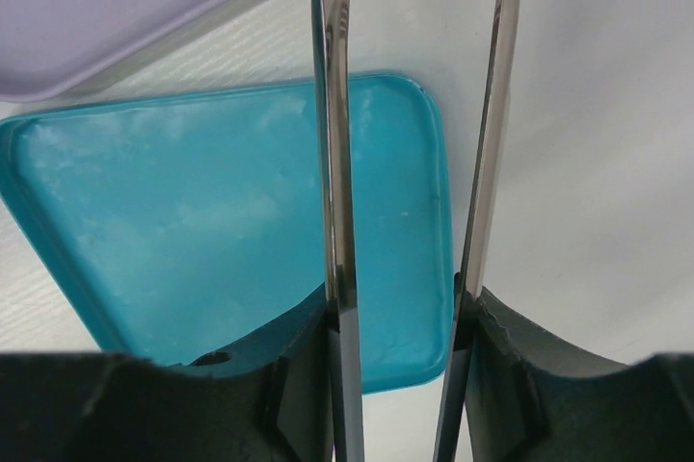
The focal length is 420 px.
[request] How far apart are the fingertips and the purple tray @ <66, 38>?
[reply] 153 mm
